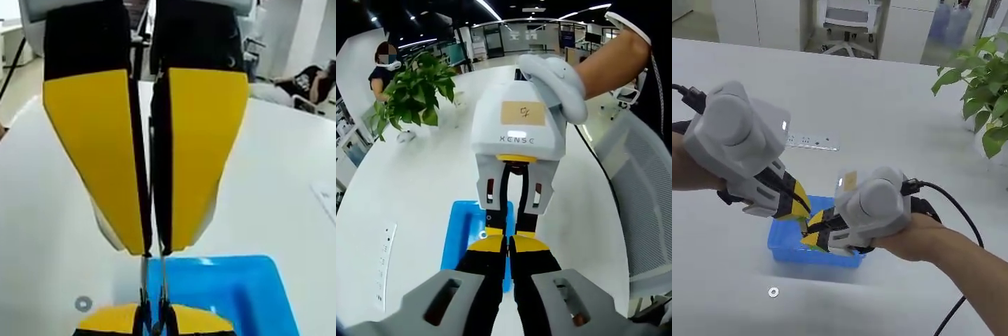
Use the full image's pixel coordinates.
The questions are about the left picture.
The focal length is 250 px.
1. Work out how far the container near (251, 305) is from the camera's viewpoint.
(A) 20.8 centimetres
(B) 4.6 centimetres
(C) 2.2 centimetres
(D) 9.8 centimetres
(A) 20.8 centimetres
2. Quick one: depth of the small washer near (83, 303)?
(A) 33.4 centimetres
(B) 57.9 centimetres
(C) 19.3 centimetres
(C) 19.3 centimetres
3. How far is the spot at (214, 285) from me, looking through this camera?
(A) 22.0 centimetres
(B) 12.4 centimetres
(A) 22.0 centimetres
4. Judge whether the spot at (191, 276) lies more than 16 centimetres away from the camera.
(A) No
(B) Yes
(B) Yes
